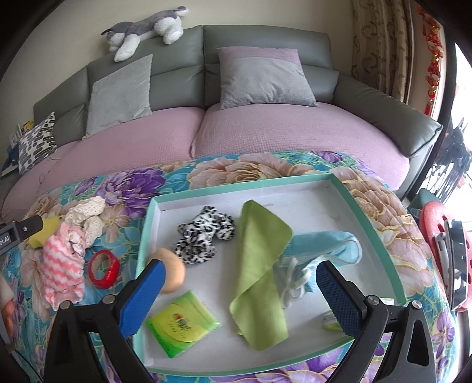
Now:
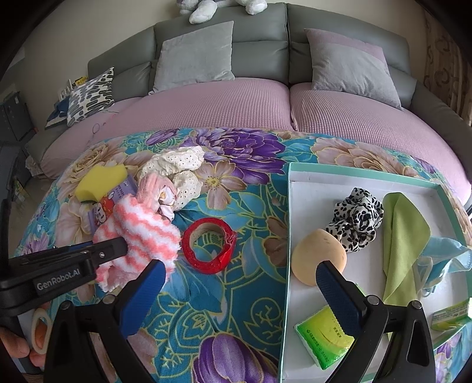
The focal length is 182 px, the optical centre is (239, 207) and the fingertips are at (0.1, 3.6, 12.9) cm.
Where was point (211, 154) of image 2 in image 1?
[113, 198]
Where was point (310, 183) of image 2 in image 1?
[175, 209]
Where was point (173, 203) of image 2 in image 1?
[80, 242]
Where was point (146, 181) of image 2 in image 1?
[59, 229]
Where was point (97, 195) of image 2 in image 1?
[42, 242]
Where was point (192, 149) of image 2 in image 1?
[93, 199]
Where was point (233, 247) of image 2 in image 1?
[117, 268]
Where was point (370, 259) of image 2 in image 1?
[222, 267]
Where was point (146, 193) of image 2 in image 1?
[59, 236]
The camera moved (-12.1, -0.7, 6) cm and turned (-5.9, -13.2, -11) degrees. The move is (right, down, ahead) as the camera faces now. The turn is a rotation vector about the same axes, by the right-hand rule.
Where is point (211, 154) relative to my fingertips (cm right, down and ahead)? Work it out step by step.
In image 1: (113, 198)
Lens distortion: too large to triangulate
Estimated depth: about 28.1 cm
Right of the camera: about -4.5 cm
Down from the camera: about -8.6 cm
From the fingertips = (right, down, depth) - fingertips = (-4.5, -8.6, 28.1) - (0.1, 3.6, 12.9) = (-4.6, -12.2, 15.2) cm
Is that point where the fingertips would close? no
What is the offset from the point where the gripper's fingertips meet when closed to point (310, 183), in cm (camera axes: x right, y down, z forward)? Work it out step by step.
In image 1: (175, 209)
Lens distortion: too large to triangulate
Estimated depth: about 22.0 cm
Right of the camera: about 9.1 cm
Down from the camera: about -3.2 cm
From the fingertips = (right, down, depth) - fingertips = (9.1, -3.2, 22.0) - (0.1, 3.6, 12.9) = (9.0, -6.8, 9.1) cm
Is that point where the fingertips would close? no
